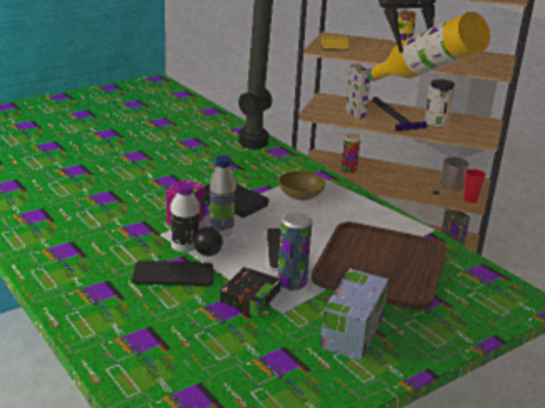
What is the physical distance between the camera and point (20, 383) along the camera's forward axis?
6.925 ft

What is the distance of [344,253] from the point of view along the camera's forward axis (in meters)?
1.473

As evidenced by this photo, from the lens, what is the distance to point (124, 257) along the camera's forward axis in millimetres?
1427

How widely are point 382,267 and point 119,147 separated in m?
0.767

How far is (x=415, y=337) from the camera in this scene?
4.161 ft

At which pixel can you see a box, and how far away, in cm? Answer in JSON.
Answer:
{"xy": [354, 313], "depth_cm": 118.4}

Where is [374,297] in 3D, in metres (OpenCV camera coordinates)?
(0.160, 0.148, 1.226)

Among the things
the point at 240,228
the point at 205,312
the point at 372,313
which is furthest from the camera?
the point at 240,228

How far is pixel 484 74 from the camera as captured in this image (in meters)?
2.462

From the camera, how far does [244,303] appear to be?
50.78 inches

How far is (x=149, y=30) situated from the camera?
7.501 ft

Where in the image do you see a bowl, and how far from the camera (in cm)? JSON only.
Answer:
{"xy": [302, 185], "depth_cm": 170.9}

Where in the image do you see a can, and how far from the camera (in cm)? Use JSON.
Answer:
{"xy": [294, 250], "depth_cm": 131.5}

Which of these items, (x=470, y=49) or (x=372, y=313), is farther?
(x=470, y=49)

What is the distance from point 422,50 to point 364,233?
374 mm

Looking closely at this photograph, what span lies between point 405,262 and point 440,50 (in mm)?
397

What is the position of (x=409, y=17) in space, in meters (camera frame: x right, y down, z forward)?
(0.464, -0.636, 2.619)

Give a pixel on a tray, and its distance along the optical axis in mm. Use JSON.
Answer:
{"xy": [385, 258], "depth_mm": 1466}

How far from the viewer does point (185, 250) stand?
1450mm

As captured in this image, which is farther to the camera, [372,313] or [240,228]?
[240,228]

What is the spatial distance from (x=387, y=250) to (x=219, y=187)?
34.7 centimetres
